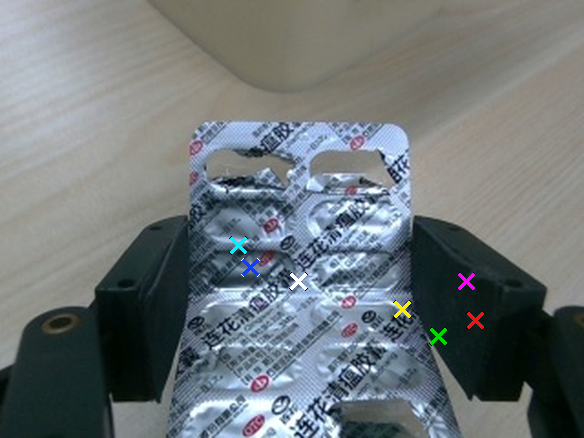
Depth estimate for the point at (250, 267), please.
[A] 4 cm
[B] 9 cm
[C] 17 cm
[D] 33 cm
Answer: B
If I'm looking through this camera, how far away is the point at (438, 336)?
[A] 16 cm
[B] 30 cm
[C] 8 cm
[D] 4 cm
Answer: C
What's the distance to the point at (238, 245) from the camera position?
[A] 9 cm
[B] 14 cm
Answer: A
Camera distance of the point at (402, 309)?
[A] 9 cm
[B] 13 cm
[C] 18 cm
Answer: A
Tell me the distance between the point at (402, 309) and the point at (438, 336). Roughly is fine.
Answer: 1 cm
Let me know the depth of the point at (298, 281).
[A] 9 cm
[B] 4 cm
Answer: A
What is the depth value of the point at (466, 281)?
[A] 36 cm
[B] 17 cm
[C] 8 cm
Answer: C
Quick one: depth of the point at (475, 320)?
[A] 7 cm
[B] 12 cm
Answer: A
